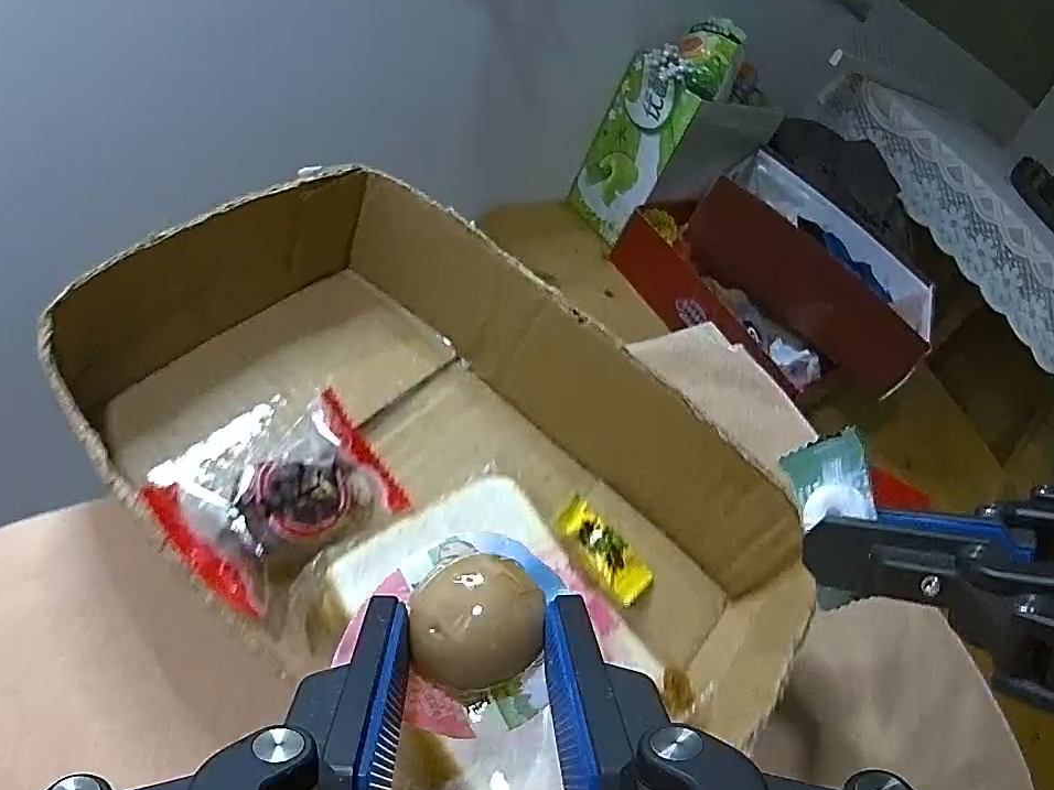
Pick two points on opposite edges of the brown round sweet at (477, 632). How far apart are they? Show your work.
True span: about 2.5 cm
Edges: (477, 554), (477, 690)
Span in the image = 690 - 554 = 136 px
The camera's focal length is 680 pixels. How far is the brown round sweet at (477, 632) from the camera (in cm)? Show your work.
Depth = focal length * true span / span in the image = 680 * 2.5 / 136 = 12.5 cm
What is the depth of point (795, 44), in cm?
80.2
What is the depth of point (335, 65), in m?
0.530
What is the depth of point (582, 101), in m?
0.729
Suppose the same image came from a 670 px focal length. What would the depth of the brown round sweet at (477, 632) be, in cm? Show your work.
Depth = focal length * true span / span in the image = 670 * 2.5 / 136 = 12.3 cm
